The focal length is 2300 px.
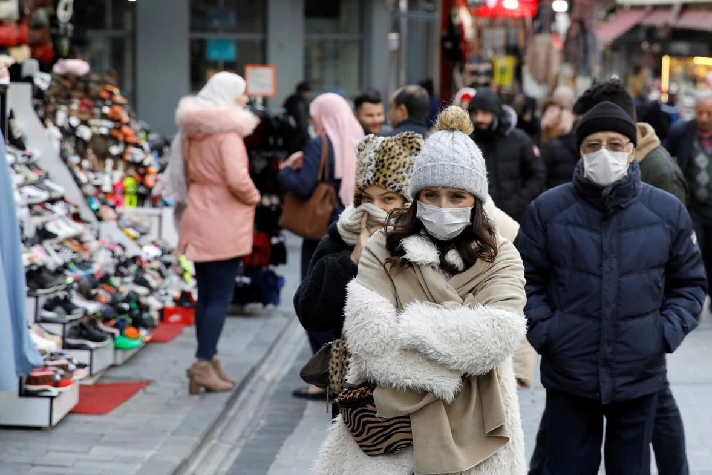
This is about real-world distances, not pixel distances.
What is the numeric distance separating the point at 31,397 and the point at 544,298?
4.72 meters

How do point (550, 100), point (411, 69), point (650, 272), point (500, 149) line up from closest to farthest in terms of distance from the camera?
point (650, 272) < point (500, 149) < point (550, 100) < point (411, 69)

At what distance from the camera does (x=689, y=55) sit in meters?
50.0

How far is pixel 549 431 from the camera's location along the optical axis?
9.64 m

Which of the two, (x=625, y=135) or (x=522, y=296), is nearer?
(x=522, y=296)

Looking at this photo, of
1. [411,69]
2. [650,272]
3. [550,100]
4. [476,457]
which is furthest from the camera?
[411,69]

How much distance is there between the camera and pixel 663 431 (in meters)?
10.5

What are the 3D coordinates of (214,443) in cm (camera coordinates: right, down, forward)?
(-85, 123, 1374)

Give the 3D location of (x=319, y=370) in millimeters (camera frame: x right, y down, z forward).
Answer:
(-135, 487, 8422)

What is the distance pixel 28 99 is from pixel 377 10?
24.3 meters

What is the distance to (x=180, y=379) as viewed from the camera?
53.4 ft

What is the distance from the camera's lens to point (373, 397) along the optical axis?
22.8 feet

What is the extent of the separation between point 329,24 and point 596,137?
1236 inches

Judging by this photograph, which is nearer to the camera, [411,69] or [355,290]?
[355,290]

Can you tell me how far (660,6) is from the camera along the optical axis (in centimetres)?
4812

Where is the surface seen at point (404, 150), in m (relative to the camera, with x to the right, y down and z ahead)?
(0.17, -0.31, 8.11)

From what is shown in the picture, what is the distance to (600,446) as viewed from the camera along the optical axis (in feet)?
31.7

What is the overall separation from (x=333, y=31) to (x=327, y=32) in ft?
0.62

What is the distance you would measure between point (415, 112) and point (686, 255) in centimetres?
607

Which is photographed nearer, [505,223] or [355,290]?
[355,290]

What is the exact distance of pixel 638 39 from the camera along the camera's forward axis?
6425 cm

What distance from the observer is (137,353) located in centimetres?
1792

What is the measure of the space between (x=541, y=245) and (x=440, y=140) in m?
2.37
